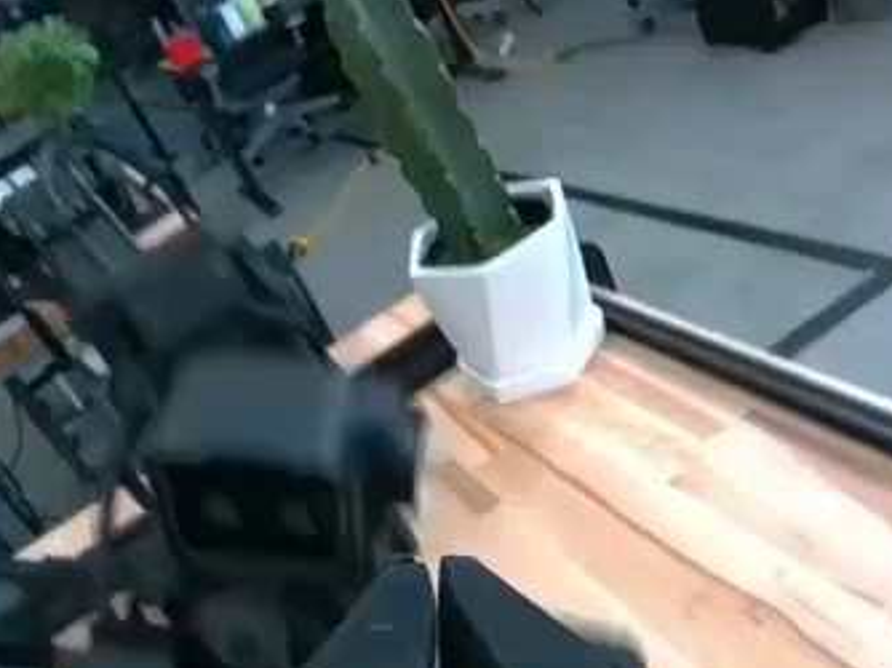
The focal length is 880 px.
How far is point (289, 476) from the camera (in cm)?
19.3
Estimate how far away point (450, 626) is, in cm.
9.1
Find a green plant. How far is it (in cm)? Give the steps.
Pixel: (391, 62)
Opposite edges: (380, 132), (453, 93)
Apparent span = sqrt((453 - 380)^2 + (132 - 93)^2) = 83 px
True span: about 6.0 cm
Depth = focal length * true span / apparent span = 880 * 6.0 / 83 = 63.6 cm
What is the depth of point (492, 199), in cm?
67.8
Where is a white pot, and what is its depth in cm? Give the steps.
Pixel: (516, 313)
Opposite edges: (433, 320), (583, 270)
Apparent span = sqrt((583 - 433)^2 + (320 - 270)^2) = 158 px
True span: about 12.7 cm
Depth = focal length * true span / apparent span = 880 * 12.7 / 158 = 70.7 cm
